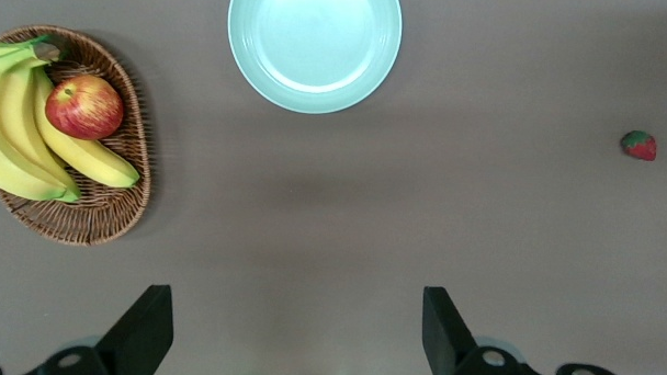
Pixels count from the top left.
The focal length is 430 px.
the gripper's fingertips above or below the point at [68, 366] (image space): above
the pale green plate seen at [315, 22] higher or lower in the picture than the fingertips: higher
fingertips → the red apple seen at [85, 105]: 40.8 centimetres
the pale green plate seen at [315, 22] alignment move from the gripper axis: 0.3 centimetres left / 16.5 centimetres up
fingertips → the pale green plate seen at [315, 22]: 38.8 centimetres
